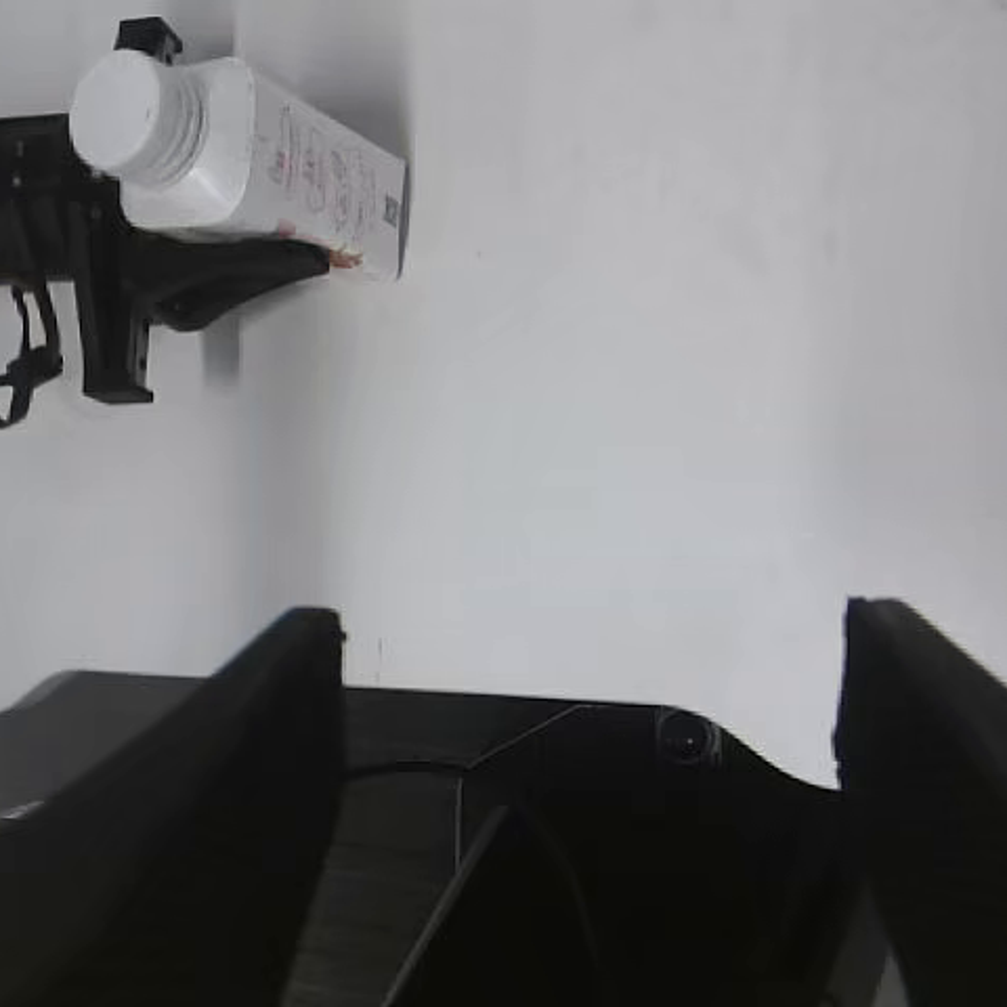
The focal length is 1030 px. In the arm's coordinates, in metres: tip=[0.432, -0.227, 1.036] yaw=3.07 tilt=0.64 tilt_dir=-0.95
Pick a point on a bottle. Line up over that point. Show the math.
Bottle: at (242, 145)
Where the gripper would land: (898, 572)
Gap right in the picture ~ -0.191 m
Gap up in the picture ~ 0.142 m
Picture right, in the arm's axes = (cos(yaw), sin(yaw)) = (cos(3.07), sin(3.07)) = (-0.997, 0.072)
Picture up, in the arm's axes = (-sin(yaw), cos(yaw)) = (-0.072, -0.997)
Move = gap right * picture right + gap up * picture up = -0.191 * (-0.997, 0.072) + 0.142 * (-0.072, -0.997) = (0.180, -0.155) m
New position = tip + move = (0.432, -0.227) + (0.180, -0.155) = (0.612, -0.382) m
Distance to move = sqrt(0.180**2 + (-0.155)**2) = 0.238 m
Lined up before the move (within 0.02 m)? 0.238 >= 0.02, so no
